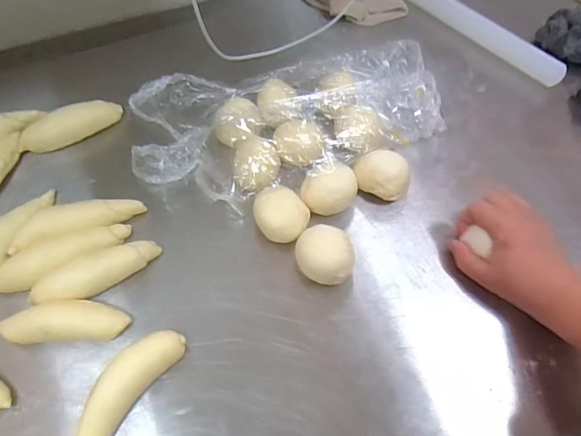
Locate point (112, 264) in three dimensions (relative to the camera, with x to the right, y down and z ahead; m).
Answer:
(-0.166, 0.044, 0.413)

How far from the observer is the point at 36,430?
359 millimetres

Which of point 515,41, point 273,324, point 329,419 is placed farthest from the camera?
point 515,41

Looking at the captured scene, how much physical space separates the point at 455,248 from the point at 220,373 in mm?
260

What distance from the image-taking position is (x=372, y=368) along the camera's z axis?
1.279ft

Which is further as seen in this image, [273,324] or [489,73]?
[489,73]

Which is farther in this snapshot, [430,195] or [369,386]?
[430,195]

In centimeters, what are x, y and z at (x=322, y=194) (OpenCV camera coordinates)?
(3.3, -2.4, 45.9)

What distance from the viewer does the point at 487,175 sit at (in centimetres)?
51.7

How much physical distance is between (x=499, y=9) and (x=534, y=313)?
1.694 ft

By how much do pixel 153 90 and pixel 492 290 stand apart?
454mm

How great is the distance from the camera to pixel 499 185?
0.507m

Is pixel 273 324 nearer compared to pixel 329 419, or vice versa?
pixel 329 419

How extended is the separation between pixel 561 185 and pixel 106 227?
50.0 cm

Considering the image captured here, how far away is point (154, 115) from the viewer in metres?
0.544

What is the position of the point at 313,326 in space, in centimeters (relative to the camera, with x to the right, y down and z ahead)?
(2.2, 10.2, 41.7)

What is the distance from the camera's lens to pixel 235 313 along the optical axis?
43.1 cm

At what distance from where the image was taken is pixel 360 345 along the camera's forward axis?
15.86 inches

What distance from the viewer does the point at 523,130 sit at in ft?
1.815

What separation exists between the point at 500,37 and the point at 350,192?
0.351 metres

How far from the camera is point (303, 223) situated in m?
0.448

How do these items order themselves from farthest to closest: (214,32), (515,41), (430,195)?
(214,32) > (515,41) > (430,195)

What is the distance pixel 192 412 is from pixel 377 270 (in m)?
0.214
